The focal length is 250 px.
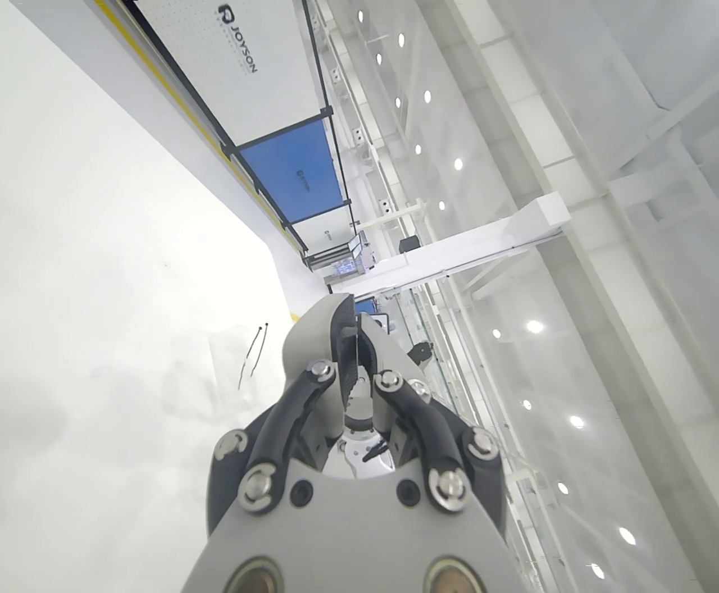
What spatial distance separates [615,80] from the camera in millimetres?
2237

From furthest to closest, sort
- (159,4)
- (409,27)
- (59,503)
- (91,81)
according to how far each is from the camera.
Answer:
(409,27) → (159,4) → (91,81) → (59,503)

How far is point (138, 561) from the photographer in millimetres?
184

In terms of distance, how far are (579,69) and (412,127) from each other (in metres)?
2.471

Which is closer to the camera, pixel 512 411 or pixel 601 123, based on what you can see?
pixel 601 123

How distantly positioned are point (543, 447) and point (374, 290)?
11.678ft

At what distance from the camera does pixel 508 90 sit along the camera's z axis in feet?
9.654

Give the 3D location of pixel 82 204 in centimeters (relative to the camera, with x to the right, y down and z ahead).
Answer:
(-23.9, -8.5, 22.5)

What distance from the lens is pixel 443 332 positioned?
485.1 centimetres

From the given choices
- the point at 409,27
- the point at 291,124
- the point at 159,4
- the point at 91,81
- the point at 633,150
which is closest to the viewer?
the point at 91,81

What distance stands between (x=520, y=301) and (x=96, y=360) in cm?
433.9

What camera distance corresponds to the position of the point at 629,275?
237.5 cm

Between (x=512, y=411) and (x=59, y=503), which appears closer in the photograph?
(x=59, y=503)

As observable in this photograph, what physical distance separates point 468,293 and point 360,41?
513.5 centimetres

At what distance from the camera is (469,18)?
3.159m

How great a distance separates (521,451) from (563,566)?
5.599 ft

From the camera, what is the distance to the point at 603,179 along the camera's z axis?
2.528 meters

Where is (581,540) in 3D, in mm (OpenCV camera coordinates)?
(3289, 3409, 3527)

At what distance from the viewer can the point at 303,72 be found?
1.466 meters

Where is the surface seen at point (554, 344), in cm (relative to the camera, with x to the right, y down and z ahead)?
(266.0, 58.7, 323.6)

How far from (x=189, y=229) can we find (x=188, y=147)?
137.8 centimetres

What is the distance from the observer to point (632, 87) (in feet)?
7.040

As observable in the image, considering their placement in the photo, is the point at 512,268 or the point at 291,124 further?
the point at 512,268
